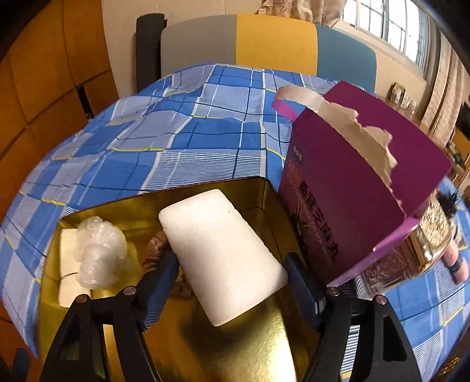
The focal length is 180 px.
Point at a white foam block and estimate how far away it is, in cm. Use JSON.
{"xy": [220, 250], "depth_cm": 11.3}
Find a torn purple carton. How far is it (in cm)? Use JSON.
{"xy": [352, 191], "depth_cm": 7.4}
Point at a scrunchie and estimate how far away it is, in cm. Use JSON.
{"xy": [159, 244], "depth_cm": 17.1}
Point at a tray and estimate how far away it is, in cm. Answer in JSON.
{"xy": [250, 338], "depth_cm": 13.0}
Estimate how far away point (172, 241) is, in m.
0.121
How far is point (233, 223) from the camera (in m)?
0.128
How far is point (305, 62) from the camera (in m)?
0.579
